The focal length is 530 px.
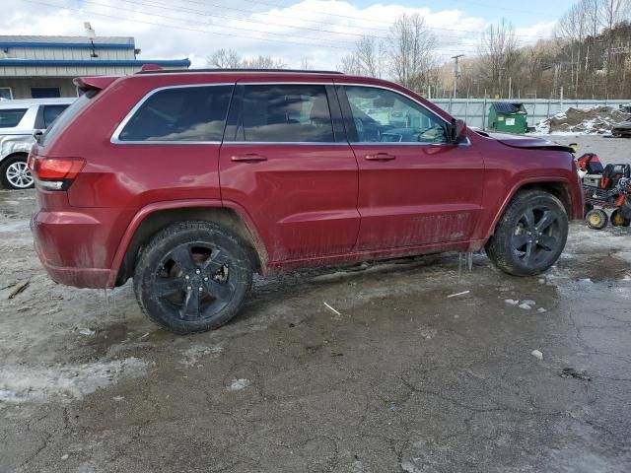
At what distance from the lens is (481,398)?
3.04 meters

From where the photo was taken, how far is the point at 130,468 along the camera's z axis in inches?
97.7

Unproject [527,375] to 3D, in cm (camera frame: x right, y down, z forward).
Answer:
(133, 87, 330)

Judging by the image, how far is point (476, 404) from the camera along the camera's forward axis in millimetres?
2982

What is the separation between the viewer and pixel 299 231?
4047mm

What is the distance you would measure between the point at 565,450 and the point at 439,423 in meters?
0.61

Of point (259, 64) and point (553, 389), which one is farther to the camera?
point (259, 64)

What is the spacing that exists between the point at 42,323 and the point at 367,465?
9.62 ft

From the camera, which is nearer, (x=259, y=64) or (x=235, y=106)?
(x=235, y=106)

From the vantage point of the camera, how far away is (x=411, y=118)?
4.50 meters

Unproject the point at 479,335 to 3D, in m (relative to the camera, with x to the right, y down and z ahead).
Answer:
(1.21, 0.73, 3.90)

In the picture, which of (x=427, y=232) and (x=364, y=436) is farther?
(x=427, y=232)

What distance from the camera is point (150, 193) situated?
358 cm

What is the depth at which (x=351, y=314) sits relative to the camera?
4.28 meters

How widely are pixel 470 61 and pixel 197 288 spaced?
7388 centimetres

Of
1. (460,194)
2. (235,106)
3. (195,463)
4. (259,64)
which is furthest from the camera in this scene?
(259,64)

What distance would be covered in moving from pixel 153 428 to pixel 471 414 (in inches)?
67.6

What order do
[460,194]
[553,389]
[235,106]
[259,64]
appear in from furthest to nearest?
[259,64]
[460,194]
[235,106]
[553,389]

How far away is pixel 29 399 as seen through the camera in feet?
10.1

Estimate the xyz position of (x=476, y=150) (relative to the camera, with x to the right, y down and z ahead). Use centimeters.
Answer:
(141, -76, 462)

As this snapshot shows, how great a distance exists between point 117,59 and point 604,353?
28.6 m

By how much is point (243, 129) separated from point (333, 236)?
1.08 metres

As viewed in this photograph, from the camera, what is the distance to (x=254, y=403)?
3.03 m
